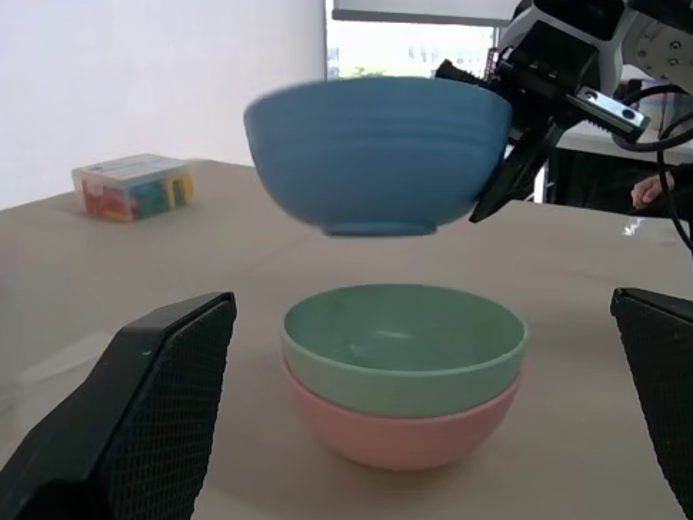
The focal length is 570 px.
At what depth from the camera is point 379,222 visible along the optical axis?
27.5cm

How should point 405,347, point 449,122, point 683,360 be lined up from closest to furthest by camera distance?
point 683,360 < point 449,122 < point 405,347

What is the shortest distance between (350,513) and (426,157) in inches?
6.68

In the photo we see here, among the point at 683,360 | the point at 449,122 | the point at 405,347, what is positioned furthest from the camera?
the point at 405,347

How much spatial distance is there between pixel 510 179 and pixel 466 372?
101 millimetres

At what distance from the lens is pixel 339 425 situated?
10.60 inches

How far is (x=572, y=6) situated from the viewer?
26.9 cm

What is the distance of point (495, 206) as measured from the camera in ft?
0.944

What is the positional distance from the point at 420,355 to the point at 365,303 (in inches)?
1.90

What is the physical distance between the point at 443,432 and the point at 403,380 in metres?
0.038

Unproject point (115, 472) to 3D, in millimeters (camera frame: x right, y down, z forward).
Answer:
(-24, 22, 60)

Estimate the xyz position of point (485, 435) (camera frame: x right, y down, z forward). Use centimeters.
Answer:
(6.8, 8.6, 27.5)

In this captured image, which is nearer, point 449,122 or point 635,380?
point 635,380

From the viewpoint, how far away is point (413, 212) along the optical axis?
0.271 meters

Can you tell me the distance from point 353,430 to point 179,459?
0.201m

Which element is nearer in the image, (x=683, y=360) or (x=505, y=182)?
(x=683, y=360)

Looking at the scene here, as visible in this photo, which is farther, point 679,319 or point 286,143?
point 286,143

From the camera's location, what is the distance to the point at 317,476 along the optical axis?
11.42 inches

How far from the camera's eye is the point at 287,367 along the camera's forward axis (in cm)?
29.1

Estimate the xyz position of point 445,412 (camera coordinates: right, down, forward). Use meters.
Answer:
(0.045, 0.069, 0.256)

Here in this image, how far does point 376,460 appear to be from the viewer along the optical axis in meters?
0.274

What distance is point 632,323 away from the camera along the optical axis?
91 millimetres
